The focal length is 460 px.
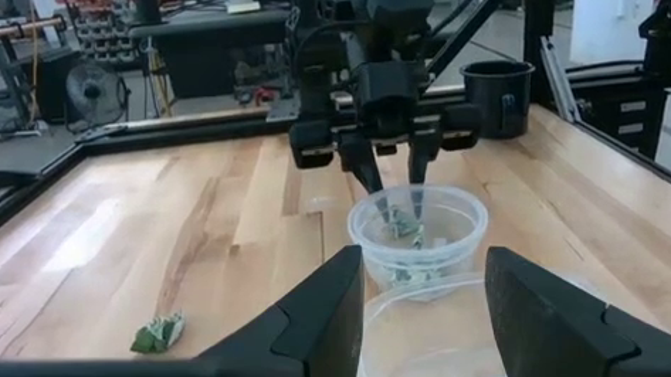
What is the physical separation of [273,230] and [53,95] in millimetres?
3567

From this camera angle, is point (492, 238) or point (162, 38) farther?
point (162, 38)

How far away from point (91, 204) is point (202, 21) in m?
0.573

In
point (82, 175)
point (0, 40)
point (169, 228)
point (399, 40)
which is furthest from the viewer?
point (0, 40)

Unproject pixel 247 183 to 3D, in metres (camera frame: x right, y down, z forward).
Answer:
(-0.105, -0.006, 0.576)

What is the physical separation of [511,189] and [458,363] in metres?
0.252

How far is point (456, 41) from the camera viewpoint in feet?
2.303

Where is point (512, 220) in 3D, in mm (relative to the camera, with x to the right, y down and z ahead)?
(172, 31, 429)

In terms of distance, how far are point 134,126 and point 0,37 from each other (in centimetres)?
352.7

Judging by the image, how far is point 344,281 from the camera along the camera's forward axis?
0.085 meters

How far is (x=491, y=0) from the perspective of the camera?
0.670 metres

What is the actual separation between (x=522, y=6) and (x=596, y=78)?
0.184 m

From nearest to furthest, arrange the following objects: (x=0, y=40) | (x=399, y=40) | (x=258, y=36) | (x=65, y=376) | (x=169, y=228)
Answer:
(x=65, y=376)
(x=399, y=40)
(x=169, y=228)
(x=258, y=36)
(x=0, y=40)

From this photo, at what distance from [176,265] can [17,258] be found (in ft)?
0.565

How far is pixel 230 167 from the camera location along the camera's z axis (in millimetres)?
630

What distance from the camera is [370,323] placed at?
1.086ft

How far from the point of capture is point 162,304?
1.274 ft

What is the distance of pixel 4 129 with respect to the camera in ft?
11.448

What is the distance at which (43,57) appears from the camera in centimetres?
332.3

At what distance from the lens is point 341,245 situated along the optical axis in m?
0.431

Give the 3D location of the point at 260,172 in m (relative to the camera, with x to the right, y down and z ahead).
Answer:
(-0.094, -0.021, 0.603)

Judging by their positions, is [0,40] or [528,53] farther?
[0,40]

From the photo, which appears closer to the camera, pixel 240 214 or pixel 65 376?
pixel 65 376
